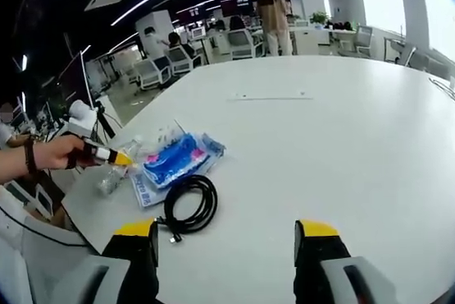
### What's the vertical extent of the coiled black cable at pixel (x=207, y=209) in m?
0.018 m

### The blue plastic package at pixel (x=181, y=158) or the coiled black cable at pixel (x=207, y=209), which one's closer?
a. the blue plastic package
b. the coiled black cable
b

